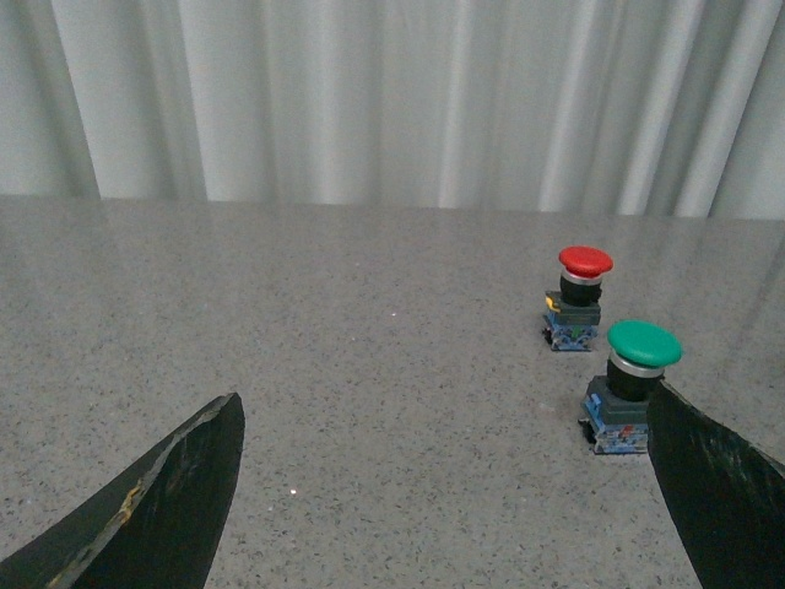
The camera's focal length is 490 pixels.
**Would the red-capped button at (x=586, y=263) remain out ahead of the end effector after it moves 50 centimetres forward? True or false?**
False

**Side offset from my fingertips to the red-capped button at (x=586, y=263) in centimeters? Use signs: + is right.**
13.2

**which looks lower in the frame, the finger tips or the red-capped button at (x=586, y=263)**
The finger tips

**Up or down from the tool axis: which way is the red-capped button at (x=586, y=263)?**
down

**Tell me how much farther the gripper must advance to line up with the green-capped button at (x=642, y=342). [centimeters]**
13.9

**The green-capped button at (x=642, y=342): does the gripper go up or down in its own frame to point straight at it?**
down

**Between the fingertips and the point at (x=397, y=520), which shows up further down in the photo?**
The point at (x=397, y=520)

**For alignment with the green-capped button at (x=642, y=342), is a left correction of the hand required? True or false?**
False

